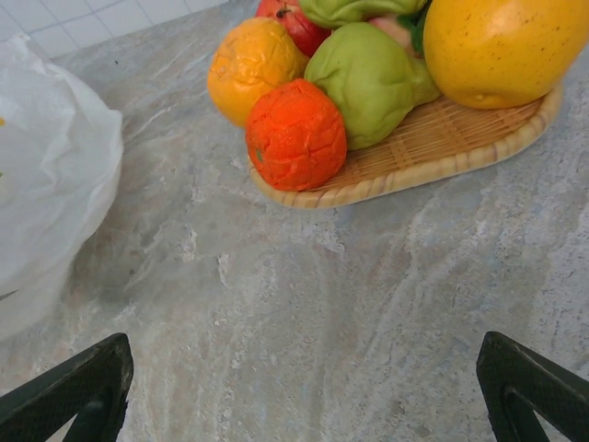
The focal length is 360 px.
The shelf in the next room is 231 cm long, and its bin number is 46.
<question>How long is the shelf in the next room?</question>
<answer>The shelf in the next room is 231 cm long.</answer>
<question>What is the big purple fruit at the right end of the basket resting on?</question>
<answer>The big fruit at the right end is yellow-orange, not purple, and it is resting on the woven basket.</answer>
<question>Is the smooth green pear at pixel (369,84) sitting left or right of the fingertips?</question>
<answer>right</answer>
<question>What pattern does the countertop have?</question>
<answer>The countertop has a mottled, streaky pattern that looks like stone.</answer>
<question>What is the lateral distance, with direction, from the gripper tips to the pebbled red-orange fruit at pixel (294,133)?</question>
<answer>left by 5 millimetres</answer>
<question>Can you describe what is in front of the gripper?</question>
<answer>A woven basket filled with colorful fruit sits on a grey surface near the top of the view. A crumpled, translucent white item lies on the left, and two dark gripper fingers reach in from the bottom corners. The middle of the surface is empty.</answer>
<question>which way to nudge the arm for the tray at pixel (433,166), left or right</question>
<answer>right</answer>
